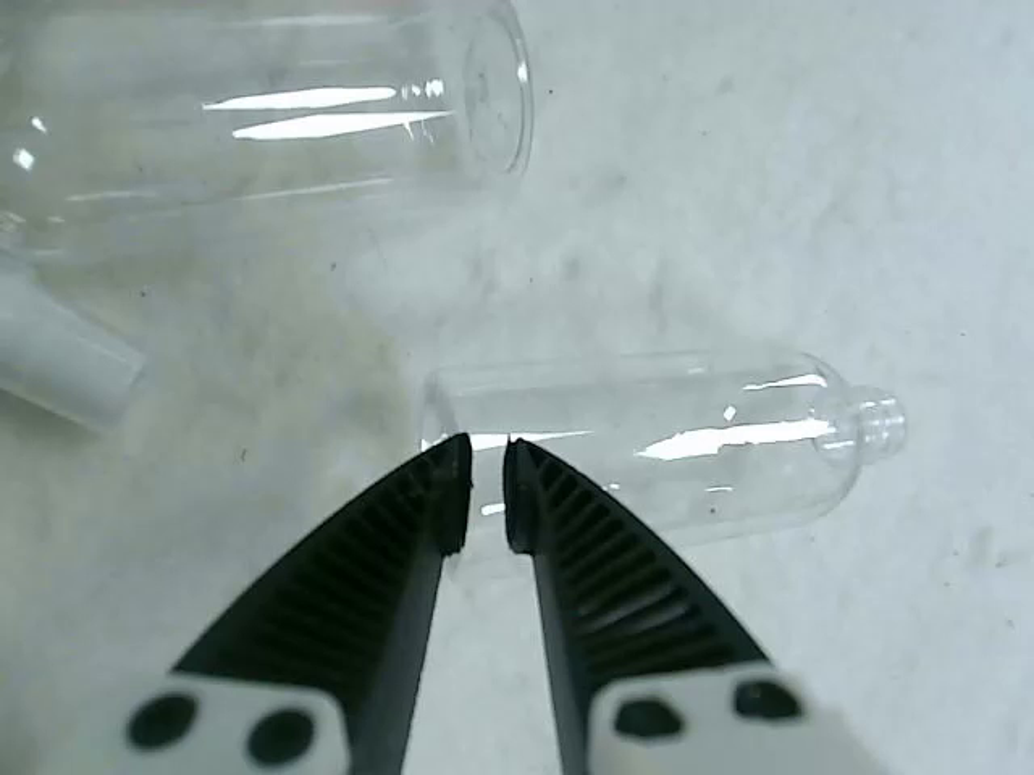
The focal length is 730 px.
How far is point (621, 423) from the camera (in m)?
0.202
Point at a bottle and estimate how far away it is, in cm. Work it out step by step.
Location: (722, 443)
Edge pixels: (659, 356), (670, 535)
Apparent size = √((670 - 659)² + (535 - 356)²) = 179 px
Actual size ≈ 5.2 cm
Distance from the camera = focal length · actual size / apparent size = 730 · 5.2 / 179 = 21.2 cm
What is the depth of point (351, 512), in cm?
11.4
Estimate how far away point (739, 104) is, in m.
0.225
